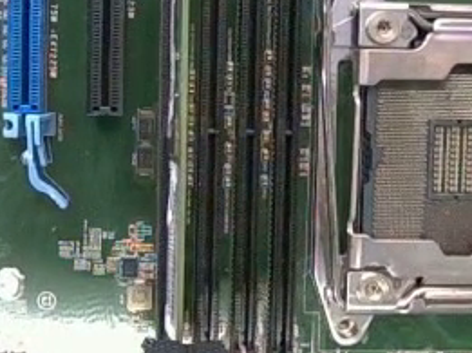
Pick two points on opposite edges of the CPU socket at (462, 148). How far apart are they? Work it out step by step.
Real size ≈ 8.3 cm
Edges: (462, 6), (462, 312)
Size in pixels = 312 - 6 = 306 px
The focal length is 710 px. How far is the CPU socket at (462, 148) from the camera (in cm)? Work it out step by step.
Distance from the camera = focal length · real size / size in pixels = 710 · 8.3 / 306 = 19.3 cm
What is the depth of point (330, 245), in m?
0.19
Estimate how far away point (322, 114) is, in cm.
19.2
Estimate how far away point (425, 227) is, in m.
0.19
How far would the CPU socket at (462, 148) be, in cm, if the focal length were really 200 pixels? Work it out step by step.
Distance from the camera = focal length · real size / size in pixels = 200 · 8.3 / 306 = 5.4 cm
